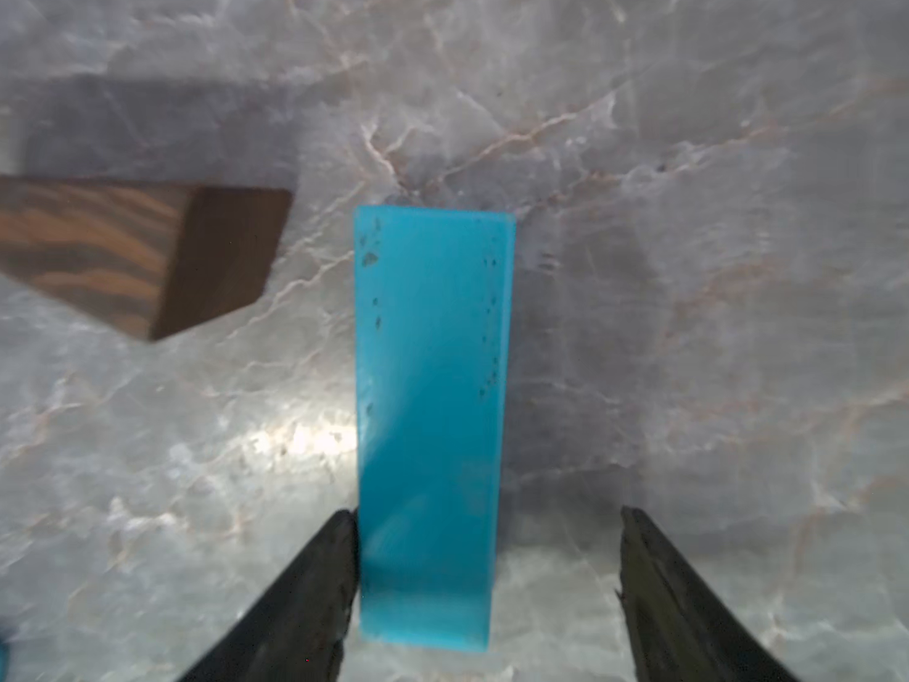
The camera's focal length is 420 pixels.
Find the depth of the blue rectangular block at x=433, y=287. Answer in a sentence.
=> It's roughly 7.6cm from the lens.
